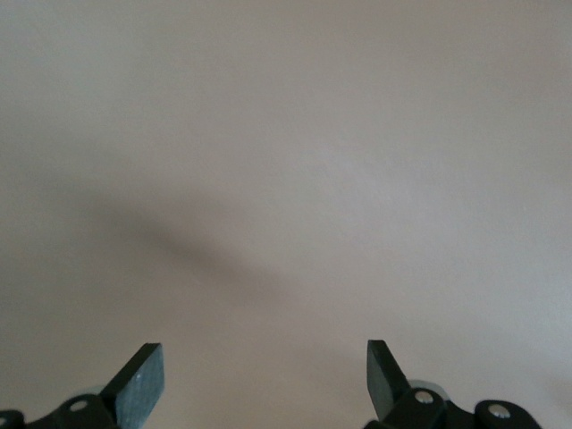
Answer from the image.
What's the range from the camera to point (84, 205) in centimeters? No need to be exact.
33
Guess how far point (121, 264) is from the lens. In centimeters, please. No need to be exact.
34
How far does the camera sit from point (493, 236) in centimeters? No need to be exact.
38
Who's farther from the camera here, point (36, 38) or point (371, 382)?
point (36, 38)
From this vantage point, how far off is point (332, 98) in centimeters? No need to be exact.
34
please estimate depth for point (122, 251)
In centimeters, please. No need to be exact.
34
